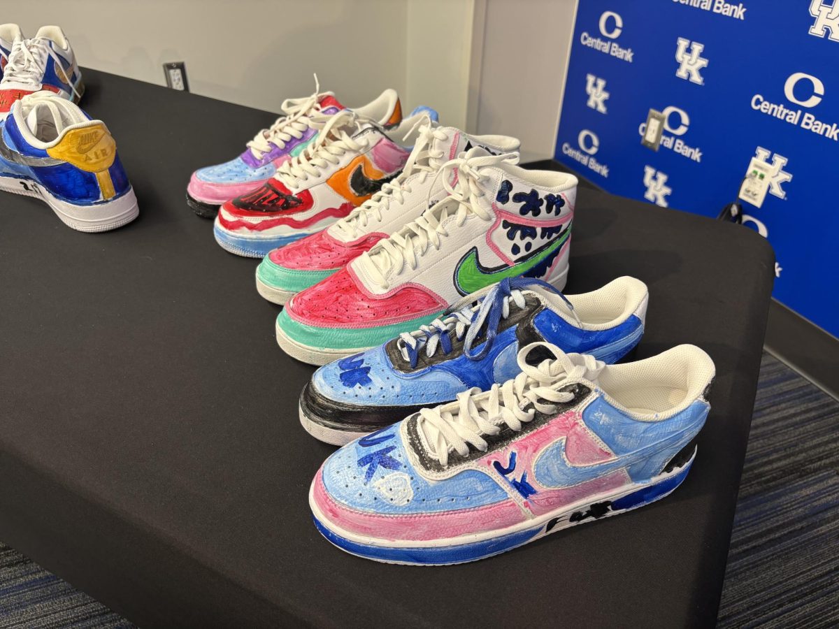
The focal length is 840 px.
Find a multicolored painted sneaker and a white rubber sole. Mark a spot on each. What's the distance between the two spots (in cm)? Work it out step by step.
Multicolored painted sneaker: at (517, 457), depth: about 57.6 cm
White rubber sole: at (500, 537), depth: about 57.8 cm
Difference in the image plane: about 5.6 cm
Depth difference = 57.8 - 57.6 = 0.2 cm
Straight-line distance = sqrt(difference in the image plane^2 + depth difference^2) = sqrt(5.6^2 + 0.2^2) = 5.6 cm
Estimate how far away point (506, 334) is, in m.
0.640
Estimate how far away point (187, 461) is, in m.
0.651
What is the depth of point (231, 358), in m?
0.755
